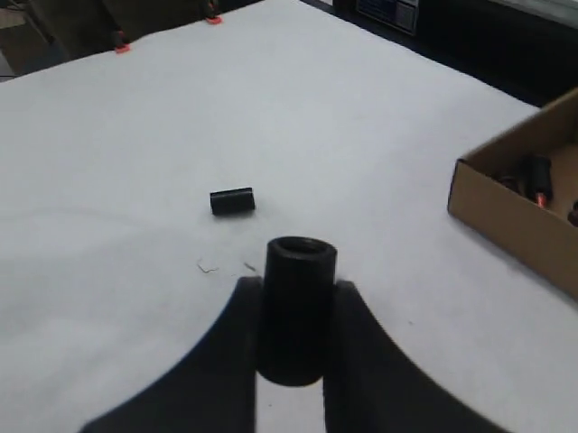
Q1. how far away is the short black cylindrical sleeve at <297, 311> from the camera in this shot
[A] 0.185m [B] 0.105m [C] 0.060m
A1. B

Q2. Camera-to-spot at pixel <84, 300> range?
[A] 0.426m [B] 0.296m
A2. B

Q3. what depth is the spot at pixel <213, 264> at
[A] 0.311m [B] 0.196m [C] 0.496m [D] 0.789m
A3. A

